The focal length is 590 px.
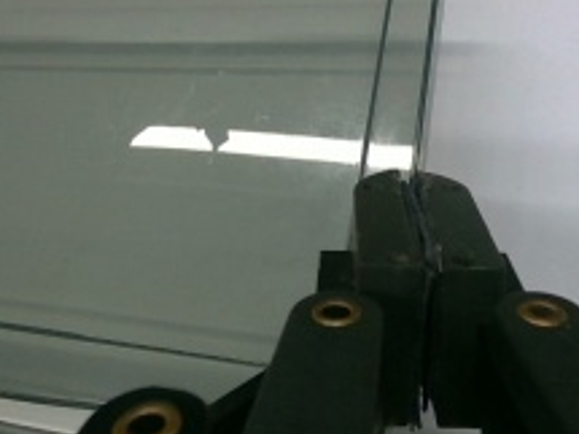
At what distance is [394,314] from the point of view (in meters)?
0.078

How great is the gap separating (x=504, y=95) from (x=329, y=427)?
0.431 feet

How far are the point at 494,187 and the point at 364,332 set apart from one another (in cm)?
9.5

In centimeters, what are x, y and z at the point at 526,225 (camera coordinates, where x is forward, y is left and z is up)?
(14.1, -5.9, -0.2)

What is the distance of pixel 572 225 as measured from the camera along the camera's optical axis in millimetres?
137

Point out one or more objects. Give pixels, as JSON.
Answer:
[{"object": "lid", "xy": [125, 133]}]

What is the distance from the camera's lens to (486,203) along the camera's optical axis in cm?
14.7

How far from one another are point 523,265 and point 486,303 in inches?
2.73

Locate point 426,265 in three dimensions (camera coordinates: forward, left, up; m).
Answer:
(0.078, -0.019, -0.007)

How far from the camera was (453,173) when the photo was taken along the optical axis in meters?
0.153

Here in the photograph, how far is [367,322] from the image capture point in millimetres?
69

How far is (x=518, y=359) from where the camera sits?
0.063 m

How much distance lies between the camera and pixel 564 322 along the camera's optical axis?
2.62 inches

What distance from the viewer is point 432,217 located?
0.088m

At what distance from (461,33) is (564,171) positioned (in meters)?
0.057
